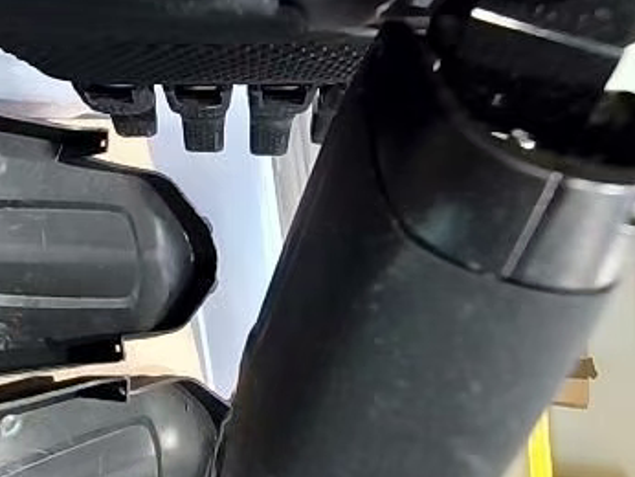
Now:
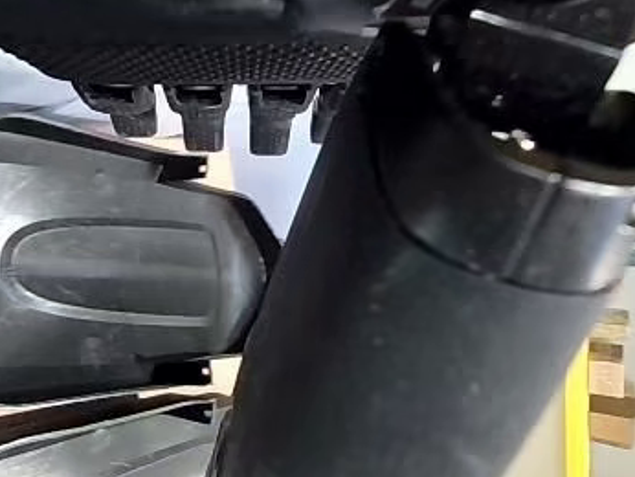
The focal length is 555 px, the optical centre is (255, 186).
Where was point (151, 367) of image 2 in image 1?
[64, 350]
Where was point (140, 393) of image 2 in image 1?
[53, 376]
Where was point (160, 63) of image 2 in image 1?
on the gripper
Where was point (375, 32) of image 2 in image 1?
on the gripper
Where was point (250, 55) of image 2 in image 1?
on the gripper
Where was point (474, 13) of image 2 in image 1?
on the gripper
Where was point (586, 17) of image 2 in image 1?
on the gripper
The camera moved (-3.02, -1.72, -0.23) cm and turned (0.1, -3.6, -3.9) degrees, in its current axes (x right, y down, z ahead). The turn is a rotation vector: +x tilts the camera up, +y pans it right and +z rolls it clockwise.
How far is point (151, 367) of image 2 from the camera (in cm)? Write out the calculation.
Match in image 1: (64, 350)
Lens distortion: small
With the camera's turn undone = (64, 350) rotated by (-0.1, 3.6, 3.9) degrees = (92, 336)
Parallax in x = 92 - 151 = -59 px
Pixels from centre = 92 - 255 = -163 px
Depth = (focal length × move right - pixels from centre × move ahead) / parallax = (555 × (-3.02) - (-163) × (-0.23)) / (-59) = (-1676.1 - 37.49) / (-59) = -1713.59 / (-59) = 29.0 cm
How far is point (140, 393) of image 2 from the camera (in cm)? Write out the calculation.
Match in image 1: (53, 376)
Lens distortion: small
With the camera's turn undone = (53, 376) rotated by (-0.1, 3.6, 3.9) degrees = (79, 360)
Parallax in x = 79 - 140 = -61 px
Pixels from centre = 79 - 255 = -176 px
Depth = (focal length × move right - pixels from centre × move ahead) / parallax = (555 × (-3.02) - (-176) × (-0.23)) / (-61) = (-1676.1 - 40.48) / (-61) = -1716.58 / (-61) = 28.1 cm
